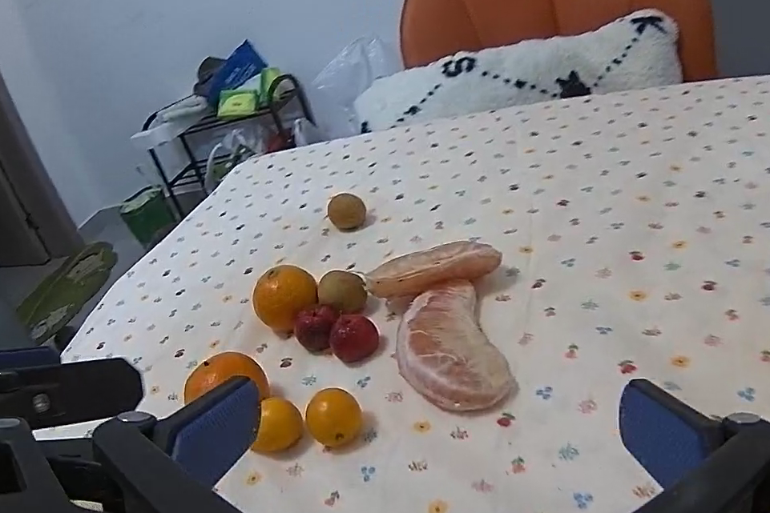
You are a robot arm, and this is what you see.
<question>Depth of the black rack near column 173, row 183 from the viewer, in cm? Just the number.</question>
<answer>222</answer>
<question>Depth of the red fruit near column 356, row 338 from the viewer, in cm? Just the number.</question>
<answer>29</answer>
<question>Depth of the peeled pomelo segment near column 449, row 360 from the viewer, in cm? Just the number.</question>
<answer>26</answer>
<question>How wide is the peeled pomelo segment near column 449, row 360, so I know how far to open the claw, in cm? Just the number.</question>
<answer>4</answer>
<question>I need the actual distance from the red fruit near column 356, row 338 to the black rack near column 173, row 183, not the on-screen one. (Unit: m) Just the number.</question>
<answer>2.20</answer>
